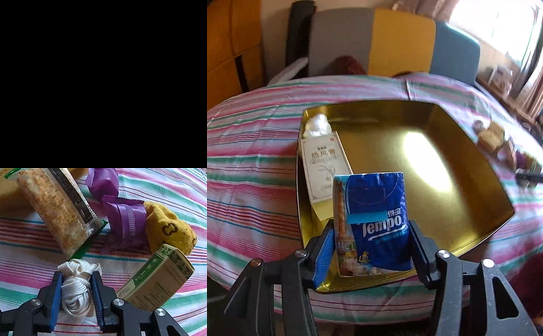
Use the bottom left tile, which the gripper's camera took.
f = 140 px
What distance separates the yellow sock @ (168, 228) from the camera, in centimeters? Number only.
12
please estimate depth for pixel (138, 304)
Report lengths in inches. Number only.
4
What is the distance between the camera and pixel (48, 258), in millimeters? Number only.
129
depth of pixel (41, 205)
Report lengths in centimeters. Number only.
10
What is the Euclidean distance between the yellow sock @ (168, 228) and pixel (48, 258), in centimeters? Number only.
12
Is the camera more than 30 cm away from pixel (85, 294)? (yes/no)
No
